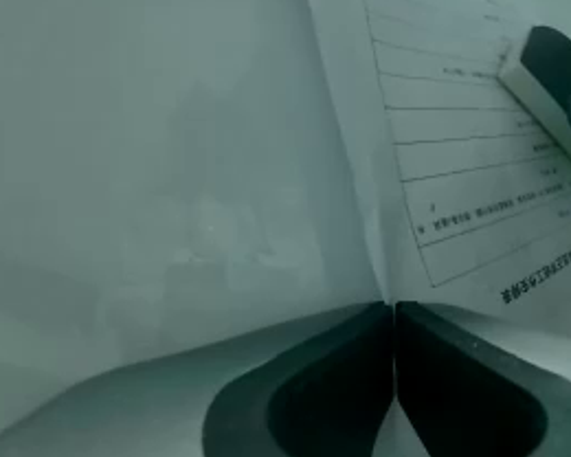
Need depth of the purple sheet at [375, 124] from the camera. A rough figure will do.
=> I can't find the purple sheet in this picture.
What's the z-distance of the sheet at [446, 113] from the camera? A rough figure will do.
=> Somewhere near 6 in.
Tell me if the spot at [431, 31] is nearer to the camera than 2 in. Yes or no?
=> No
